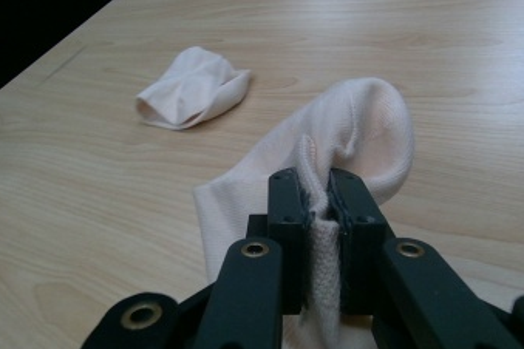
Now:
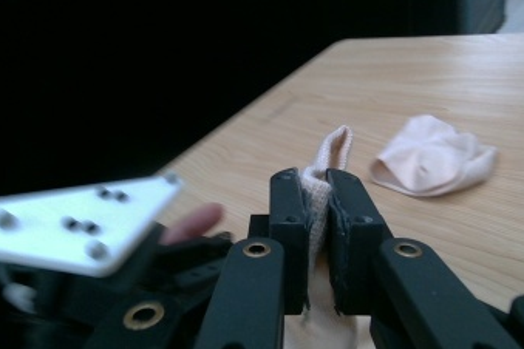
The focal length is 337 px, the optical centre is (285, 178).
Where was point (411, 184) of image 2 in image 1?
[175, 118]
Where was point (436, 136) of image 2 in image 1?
[201, 67]
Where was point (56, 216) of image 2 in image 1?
out of view
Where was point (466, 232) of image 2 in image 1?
[217, 153]
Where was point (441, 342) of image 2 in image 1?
on the gripper
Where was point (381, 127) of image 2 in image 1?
[161, 67]
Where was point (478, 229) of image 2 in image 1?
[227, 148]
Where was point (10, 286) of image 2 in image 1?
moved
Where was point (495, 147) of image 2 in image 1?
[250, 70]
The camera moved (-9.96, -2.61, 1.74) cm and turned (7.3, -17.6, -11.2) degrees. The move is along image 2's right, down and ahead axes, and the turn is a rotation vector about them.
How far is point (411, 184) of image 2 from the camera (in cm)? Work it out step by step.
Match in image 1: (175, 118)
Lens distortion: small
With the camera's turn undone = (175, 118) rotated by (-7.3, 17.6, 11.2) degrees = (291, 154)
Shift in x = 291 - 411 = -120 px
Pixels from centre = 291 - 285 = 6 px
Depth = (focal length * move right - pixels from centre * move ahead) / shift = (337 * (-9.96) - 6 * 1.74) / (-120) = (-3356.52 - 10.44) / (-120) = -3366.96 / (-120) = 28.1 cm
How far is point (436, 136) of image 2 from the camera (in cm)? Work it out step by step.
Match in image 1: (201, 67)
Lens distortion: small
With the camera's turn undone = (201, 67) rotated by (-7.3, 17.6, 11.2) degrees = (324, 111)
Shift in x = 324 - 436 = -112 px
Pixels from centre = 324 - 285 = 39 px
Depth = (focal length * move right - pixels from centre * move ahead) / shift = (337 * (-9.96) - 39 * 1.74) / (-112) = (-3356.52 - 67.86) / (-112) = -3424.38 / (-112) = 30.6 cm
